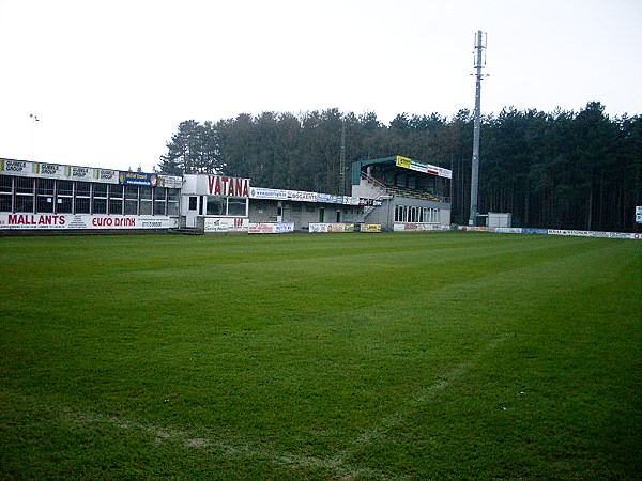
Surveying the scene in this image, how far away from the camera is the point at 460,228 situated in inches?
2655

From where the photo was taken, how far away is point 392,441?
4.00 m

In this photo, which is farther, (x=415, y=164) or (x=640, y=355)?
(x=415, y=164)

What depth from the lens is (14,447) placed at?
3725 millimetres

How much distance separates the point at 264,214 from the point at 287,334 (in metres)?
36.7

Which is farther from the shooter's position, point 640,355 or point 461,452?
point 640,355

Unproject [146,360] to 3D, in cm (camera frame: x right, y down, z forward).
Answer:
(-203, 139, 586)

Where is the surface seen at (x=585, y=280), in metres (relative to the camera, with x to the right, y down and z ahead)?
(7.78, 1.18, 14.88)

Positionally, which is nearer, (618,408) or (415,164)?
(618,408)

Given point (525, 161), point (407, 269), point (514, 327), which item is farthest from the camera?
point (525, 161)

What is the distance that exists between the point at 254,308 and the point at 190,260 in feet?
28.3

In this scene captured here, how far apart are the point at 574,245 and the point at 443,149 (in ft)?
144

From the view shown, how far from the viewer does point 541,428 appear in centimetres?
432

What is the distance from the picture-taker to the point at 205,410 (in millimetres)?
4469

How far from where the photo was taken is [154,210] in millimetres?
34562

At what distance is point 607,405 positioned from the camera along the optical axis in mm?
4852

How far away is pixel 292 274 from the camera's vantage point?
14.1 m

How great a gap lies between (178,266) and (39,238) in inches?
554

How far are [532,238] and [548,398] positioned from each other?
45.3 meters

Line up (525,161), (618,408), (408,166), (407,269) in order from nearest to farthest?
(618,408) → (407,269) → (408,166) → (525,161)

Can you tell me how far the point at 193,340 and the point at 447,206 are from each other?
66.4m

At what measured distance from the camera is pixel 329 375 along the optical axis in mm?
5527

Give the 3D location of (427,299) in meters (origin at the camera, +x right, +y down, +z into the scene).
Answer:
(2.22, 1.24, 10.54)
